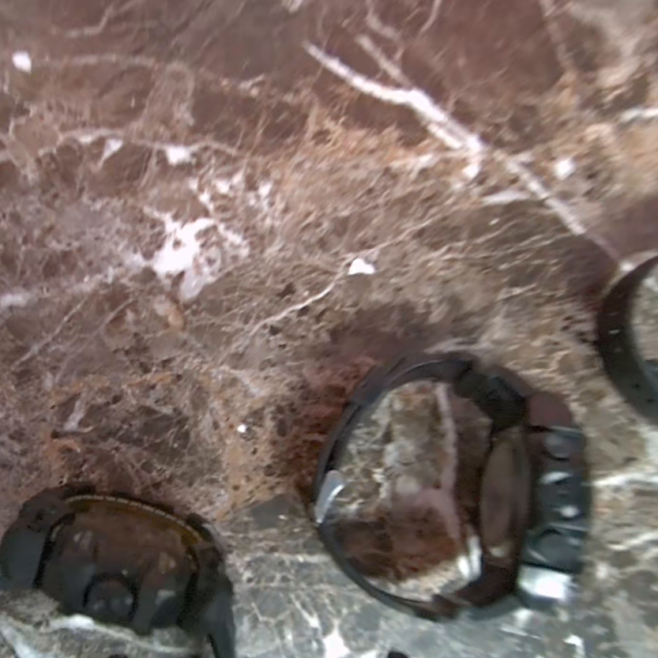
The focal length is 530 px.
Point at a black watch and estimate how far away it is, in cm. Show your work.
Location: (537, 490)
Edge pixels: (313, 486), (590, 486)
Apparent size = 590 − 313 = 277 px
Real size ≈ 7.1 cm
Distance = focal length × real size / apparent size = 530 × 7.1 / 277 = 13.6 cm
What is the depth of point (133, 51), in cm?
19.1
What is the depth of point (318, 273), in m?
0.19
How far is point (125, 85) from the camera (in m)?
0.19
